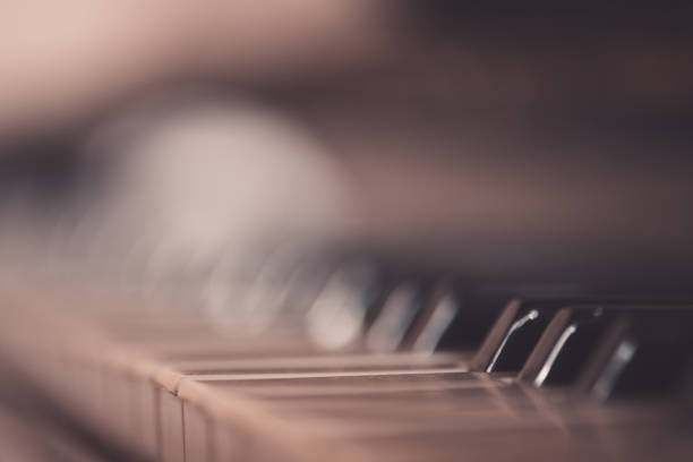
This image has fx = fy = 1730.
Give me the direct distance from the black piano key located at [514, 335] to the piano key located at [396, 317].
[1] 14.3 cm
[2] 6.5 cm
[2] 6.5 cm
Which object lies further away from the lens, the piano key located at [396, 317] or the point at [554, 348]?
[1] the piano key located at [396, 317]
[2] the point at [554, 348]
[1] the piano key located at [396, 317]
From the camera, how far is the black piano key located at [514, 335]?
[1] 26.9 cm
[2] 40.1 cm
[1] 26.9 cm
